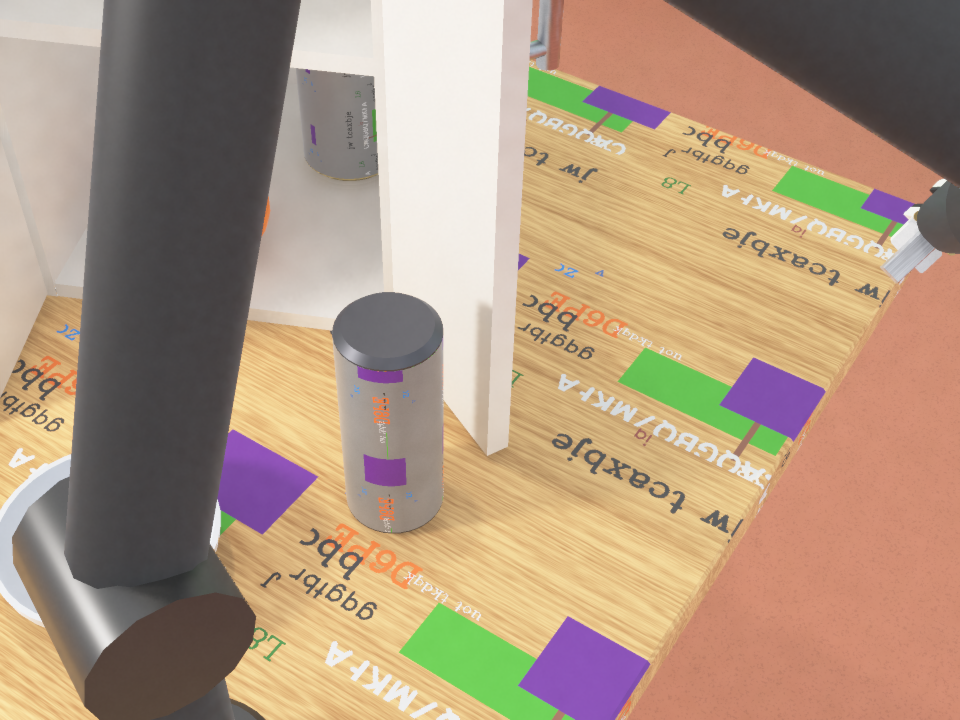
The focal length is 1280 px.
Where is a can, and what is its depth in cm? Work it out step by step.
Location: (391, 409)
Edges: (339, 412), (443, 412)
Size in the image = 443 - 339 = 104 px
Real size ≈ 5.1 cm
Distance = focal length × real size / size in the image = 1280 × 5.1 / 104 = 62.8 cm
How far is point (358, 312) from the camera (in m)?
0.611
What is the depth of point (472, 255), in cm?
63.6
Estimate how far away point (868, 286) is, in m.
0.831
